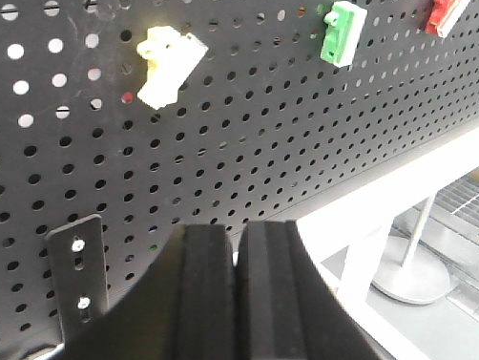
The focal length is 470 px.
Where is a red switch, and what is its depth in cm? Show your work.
Pixel: (452, 0)
Edges: (434, 5), (458, 17)
Span in pixels = √((458 − 434)² + (17 − 5)²) = 27 px
Actual span ≈ 2.0 cm
Depth = focal length × actual span / span in pixels = 470 × 2.0 / 27 = 34.8 cm
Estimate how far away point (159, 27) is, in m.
0.22
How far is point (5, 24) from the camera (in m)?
0.18
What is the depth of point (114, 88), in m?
0.23
